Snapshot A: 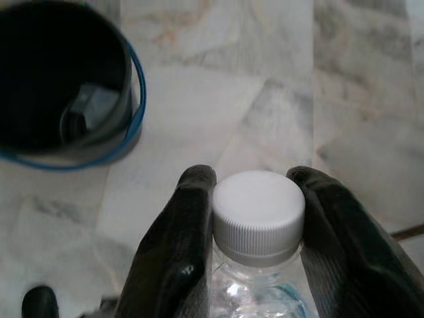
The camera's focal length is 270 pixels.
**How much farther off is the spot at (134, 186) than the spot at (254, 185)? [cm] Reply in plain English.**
Behind the spot at (254, 185), at a greater camera distance, sits the spot at (134, 186), by 63.0 cm.

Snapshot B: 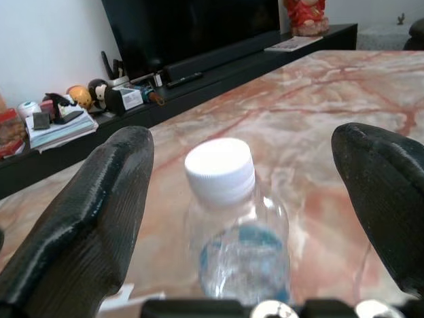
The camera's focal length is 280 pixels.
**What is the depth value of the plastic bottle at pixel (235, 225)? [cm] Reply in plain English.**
In camera coordinates, the plastic bottle at pixel (235, 225) has a depth of 11.9 cm.

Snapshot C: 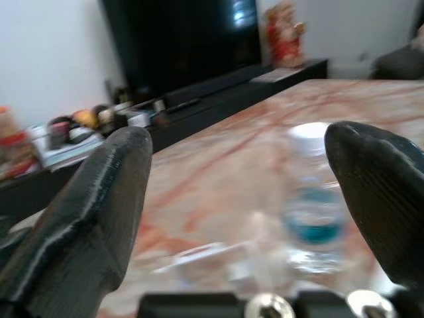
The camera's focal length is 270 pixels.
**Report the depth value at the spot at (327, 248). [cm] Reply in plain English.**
Looking through the camera, the spot at (327, 248) is about 22.8 cm away.

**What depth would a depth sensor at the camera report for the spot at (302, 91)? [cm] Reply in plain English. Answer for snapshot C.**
In camera coordinates, the spot at (302, 91) has a depth of 77.9 cm.

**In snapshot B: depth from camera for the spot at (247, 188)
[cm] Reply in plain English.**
Along the camera's viewing axis, the spot at (247, 188) is 11.5 cm out.

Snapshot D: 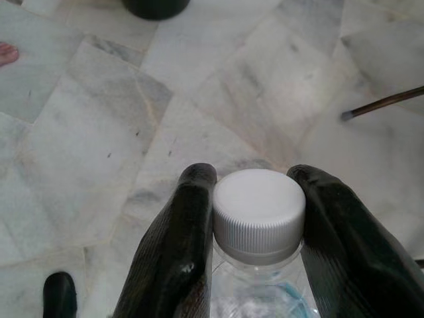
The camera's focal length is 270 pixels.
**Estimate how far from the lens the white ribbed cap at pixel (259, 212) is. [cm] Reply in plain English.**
The depth of the white ribbed cap at pixel (259, 212) is 7.4 cm.

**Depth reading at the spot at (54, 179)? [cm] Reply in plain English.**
Relative to the camera, the spot at (54, 179) sits at a depth of 71.4 cm.

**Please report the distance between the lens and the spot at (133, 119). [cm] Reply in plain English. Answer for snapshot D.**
The spot at (133, 119) appears at a camera distance of 75.9 cm.

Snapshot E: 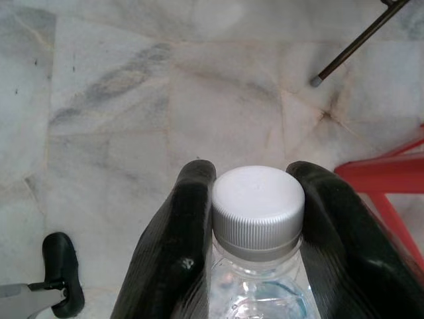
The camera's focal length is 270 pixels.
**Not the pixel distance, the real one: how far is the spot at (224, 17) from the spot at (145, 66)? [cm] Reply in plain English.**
The direct distance between the spot at (224, 17) and the spot at (145, 66) works out to 28.1 cm.

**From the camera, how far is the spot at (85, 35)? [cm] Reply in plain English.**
The spot at (85, 35) lies at roughly 75.5 cm from the camera.

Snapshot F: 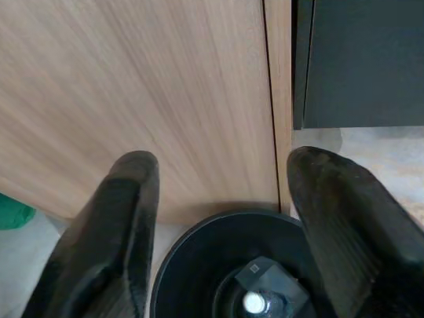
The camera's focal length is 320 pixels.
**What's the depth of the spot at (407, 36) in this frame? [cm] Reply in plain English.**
The spot at (407, 36) is at a depth of 38.7 cm.

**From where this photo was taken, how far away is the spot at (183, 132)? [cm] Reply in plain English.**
The spot at (183, 132) lies at roughly 32.1 cm from the camera.

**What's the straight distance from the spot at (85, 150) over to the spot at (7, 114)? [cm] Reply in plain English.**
The segment joining the spot at (85, 150) and the spot at (7, 114) has a length of 9.5 cm.

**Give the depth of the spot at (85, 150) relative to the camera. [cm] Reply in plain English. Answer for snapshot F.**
The distance between the lens and the spot at (85, 150) is 39.3 cm.

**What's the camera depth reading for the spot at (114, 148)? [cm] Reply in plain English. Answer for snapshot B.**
The distance between the lens and the spot at (114, 148) is 7.5 cm.

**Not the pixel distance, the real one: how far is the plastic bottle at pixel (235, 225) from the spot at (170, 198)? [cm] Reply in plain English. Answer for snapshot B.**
From the plastic bottle at pixel (235, 225) to the spot at (170, 198) it is 20.1 cm.

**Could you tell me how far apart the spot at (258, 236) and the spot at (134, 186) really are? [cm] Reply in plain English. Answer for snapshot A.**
Between the spot at (258, 236) and the spot at (134, 186), the distance is 68.0 cm.

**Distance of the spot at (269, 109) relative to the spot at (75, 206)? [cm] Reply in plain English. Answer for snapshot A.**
The estimated distance from the spot at (269, 109) to the spot at (75, 206) is 59.3 cm.

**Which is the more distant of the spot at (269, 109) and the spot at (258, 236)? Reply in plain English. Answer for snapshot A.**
Given the spot at (269, 109) and the spot at (258, 236), the farther one from the lens is the spot at (269, 109).

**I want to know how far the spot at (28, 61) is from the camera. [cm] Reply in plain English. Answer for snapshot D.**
The spot at (28, 61) appears at a camera distance of 81.6 cm.

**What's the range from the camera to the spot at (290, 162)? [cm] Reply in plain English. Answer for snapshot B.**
The distance from the camera to the spot at (290, 162) comes out to 32.3 cm.

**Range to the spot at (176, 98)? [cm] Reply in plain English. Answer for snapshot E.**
The camera sees the spot at (176, 98) at a depth of 73.5 cm.

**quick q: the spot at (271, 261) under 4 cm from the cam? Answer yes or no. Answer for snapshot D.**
no

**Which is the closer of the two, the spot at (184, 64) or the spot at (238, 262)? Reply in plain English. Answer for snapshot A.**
Between the spot at (184, 64) and the spot at (238, 262), the one closer to the camera is the spot at (238, 262).

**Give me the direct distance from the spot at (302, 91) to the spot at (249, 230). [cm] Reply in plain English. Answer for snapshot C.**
The Euclidean distance from the spot at (302, 91) to the spot at (249, 230) measures 59.3 cm.

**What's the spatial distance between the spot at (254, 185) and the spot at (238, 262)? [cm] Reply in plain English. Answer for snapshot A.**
The straight-line distance between the spot at (254, 185) and the spot at (238, 262) is 2.4 cm.

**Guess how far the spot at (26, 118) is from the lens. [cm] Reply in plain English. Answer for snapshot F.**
In camera coordinates, the spot at (26, 118) has a depth of 33.2 cm.

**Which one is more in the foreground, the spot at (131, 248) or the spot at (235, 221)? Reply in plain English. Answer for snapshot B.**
In the comparison between the spot at (131, 248) and the spot at (235, 221), the closer to the camera is the spot at (131, 248).

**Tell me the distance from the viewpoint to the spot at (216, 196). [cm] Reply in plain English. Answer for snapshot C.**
The depth of the spot at (216, 196) is 37.7 cm.

